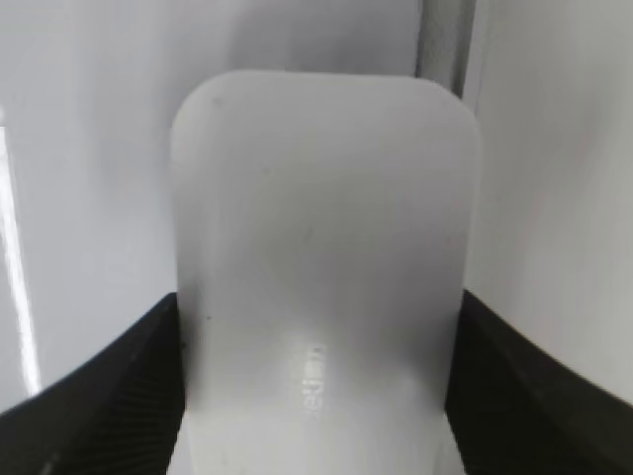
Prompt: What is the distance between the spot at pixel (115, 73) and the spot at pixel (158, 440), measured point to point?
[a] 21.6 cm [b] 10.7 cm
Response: [b]

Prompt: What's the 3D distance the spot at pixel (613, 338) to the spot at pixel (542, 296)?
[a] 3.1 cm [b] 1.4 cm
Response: [a]

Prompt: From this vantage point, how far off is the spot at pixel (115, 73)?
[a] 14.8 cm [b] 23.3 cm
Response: [a]

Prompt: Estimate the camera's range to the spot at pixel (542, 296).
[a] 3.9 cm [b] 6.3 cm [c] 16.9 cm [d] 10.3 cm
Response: [c]

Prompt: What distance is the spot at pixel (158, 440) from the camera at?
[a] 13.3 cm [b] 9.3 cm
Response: [b]

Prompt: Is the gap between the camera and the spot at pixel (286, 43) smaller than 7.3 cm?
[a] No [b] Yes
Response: [a]

